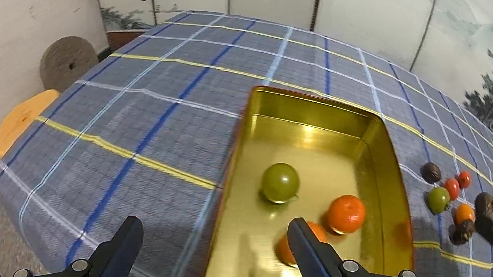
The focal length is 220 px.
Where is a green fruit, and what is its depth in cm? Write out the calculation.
Location: (279, 188)
Opposite edges: (280, 163), (280, 203)
Apparent size = 203 − 163 = 40 px
Actual size ≈ 3.7 cm
Distance = focal length × actual size / apparent size = 220 × 3.7 / 40 = 20.4 cm
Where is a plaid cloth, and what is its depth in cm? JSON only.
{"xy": [137, 140], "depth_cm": 26.6}
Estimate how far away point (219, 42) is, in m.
0.44
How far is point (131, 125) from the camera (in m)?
0.28
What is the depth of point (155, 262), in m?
0.18
